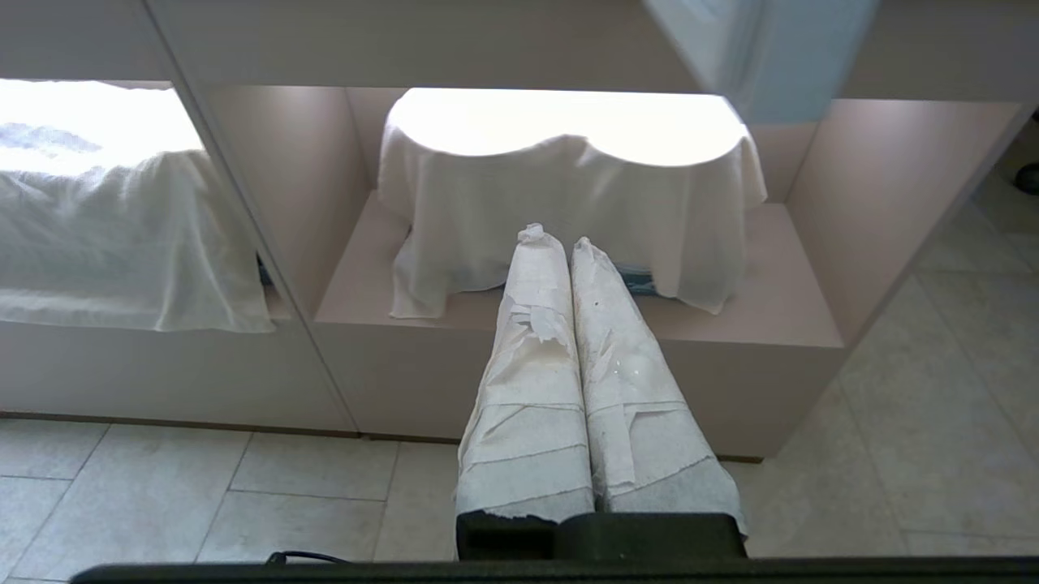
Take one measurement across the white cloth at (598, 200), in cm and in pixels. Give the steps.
True size ≈ 59.4 cm
Endpoints: (384, 203), (764, 198)
Size in the image = √((764 − 384)² + (203 − 198)²) = 380 px
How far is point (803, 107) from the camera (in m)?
0.222
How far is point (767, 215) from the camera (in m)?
1.004
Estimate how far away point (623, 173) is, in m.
0.692
